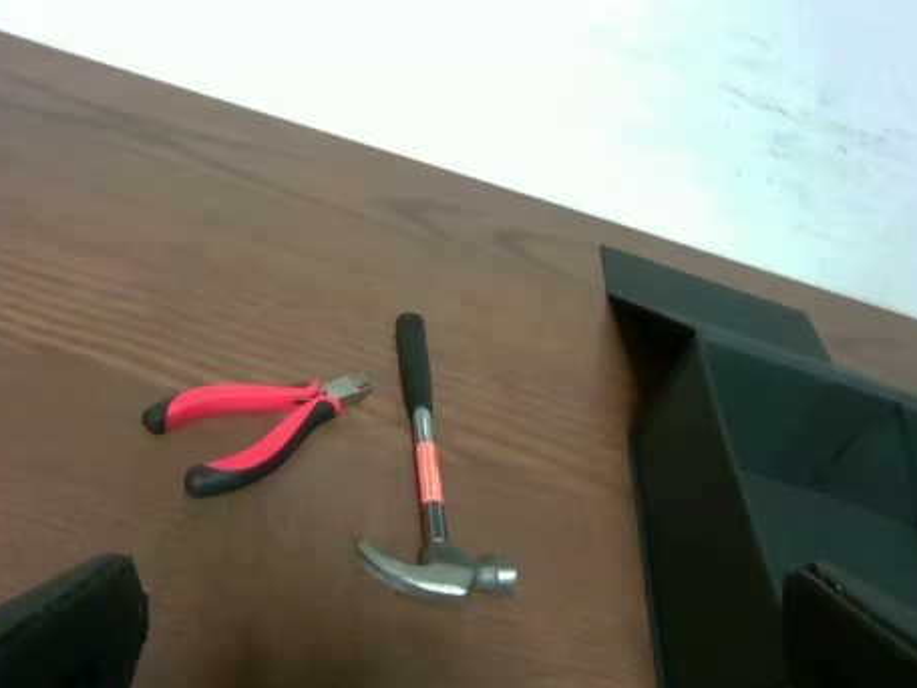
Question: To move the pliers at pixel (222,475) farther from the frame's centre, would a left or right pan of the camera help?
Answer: right

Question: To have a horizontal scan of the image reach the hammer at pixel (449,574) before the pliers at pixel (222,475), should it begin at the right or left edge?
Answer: right

